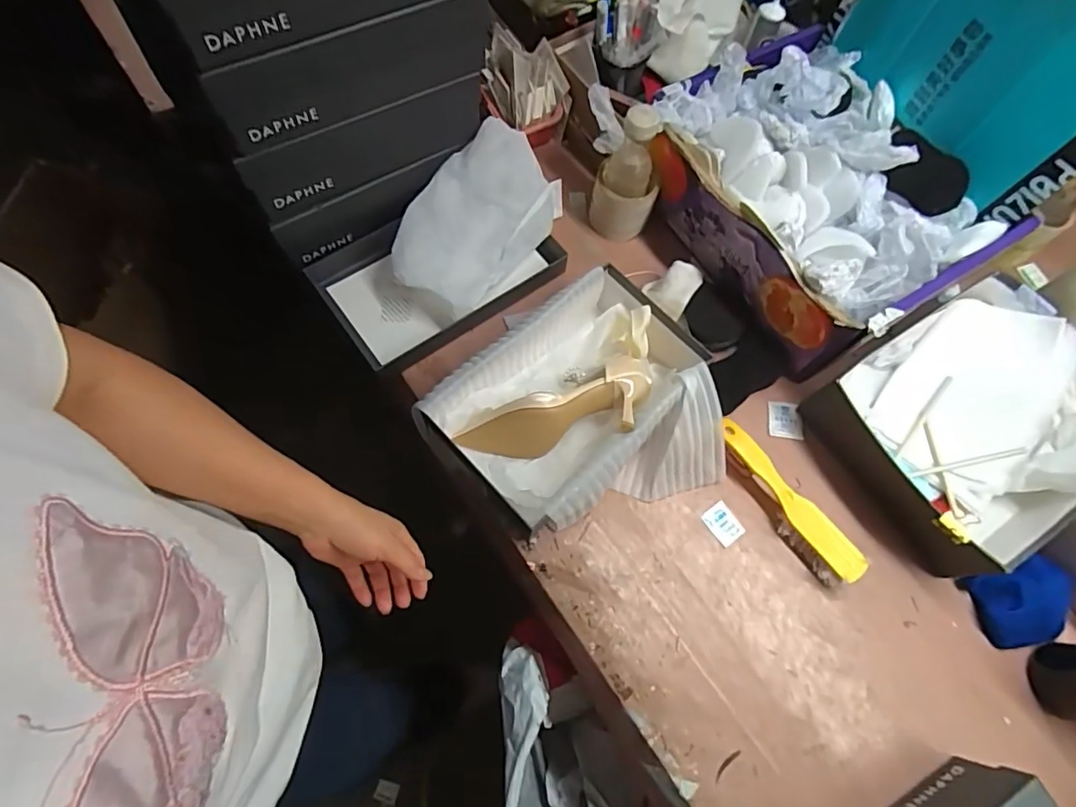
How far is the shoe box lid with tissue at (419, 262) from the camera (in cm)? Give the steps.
Edges: (349, 337), (559, 180)
Physical span across the line of sight ~ 34.2 cm
Span in pixels = sqrt((559 - 349)**2 + (337 - 180)**2) = 262 px
Focal length ~ 550 px
Distance = focal length * physical span / span in pixels = 550 * 34.2 / 262 = 71.8 cm
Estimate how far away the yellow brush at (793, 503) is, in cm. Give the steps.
Edges: (722, 423), (862, 577)
Physical span across the line of sight ~ 24.8 cm
Span in pixels = sqrt((862 - 722)**2 + (577 - 423)**2) = 208 px
Distance = focal length * physical span / span in pixels = 550 * 24.8 / 208 = 65.6 cm
